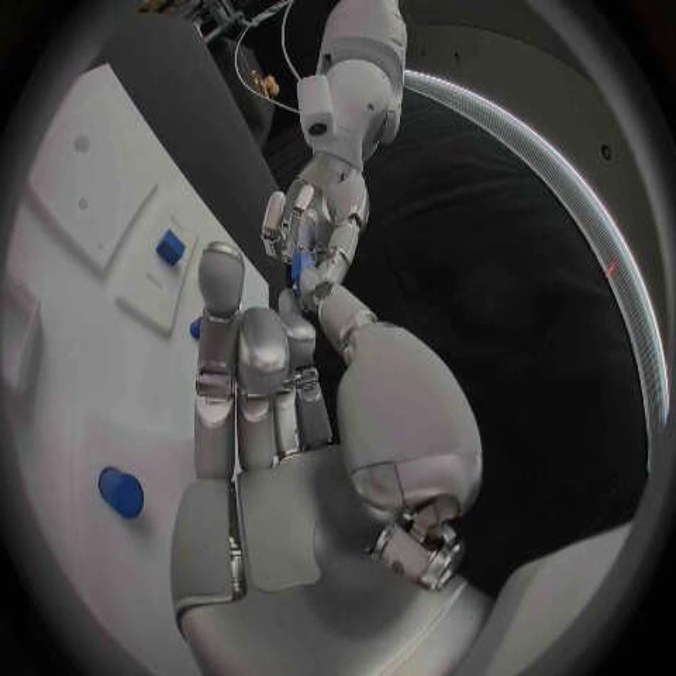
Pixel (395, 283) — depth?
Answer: Maybe 73.8cm.
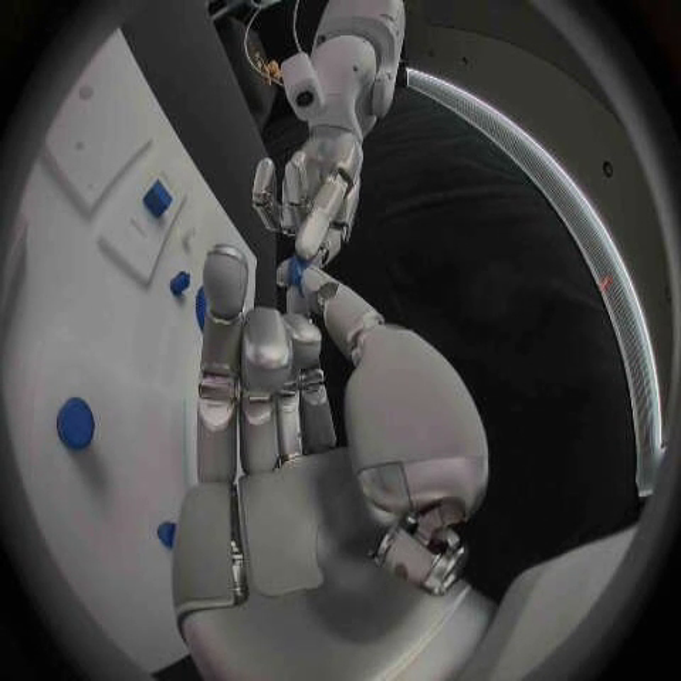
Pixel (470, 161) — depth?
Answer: Maybe 86.2cm.
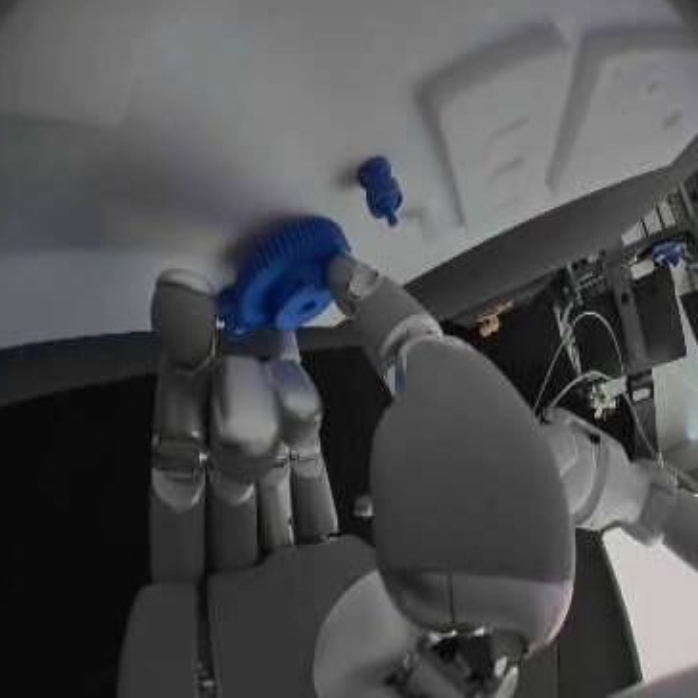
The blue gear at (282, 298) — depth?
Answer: Maybe 11.3cm.
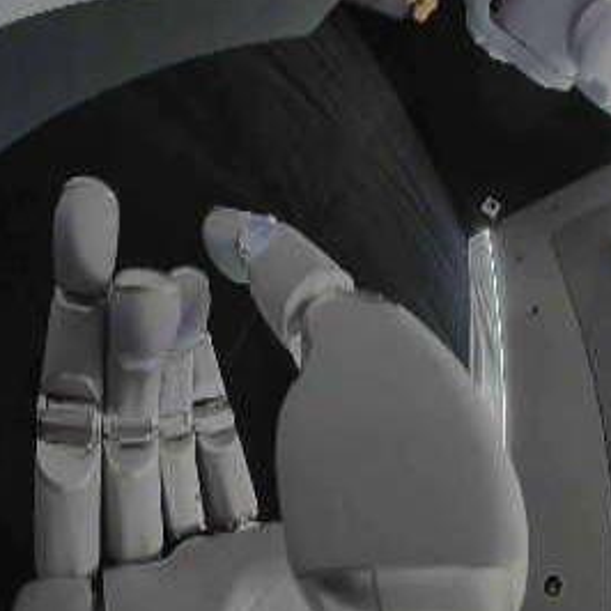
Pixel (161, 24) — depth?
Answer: Maybe 23.7cm.
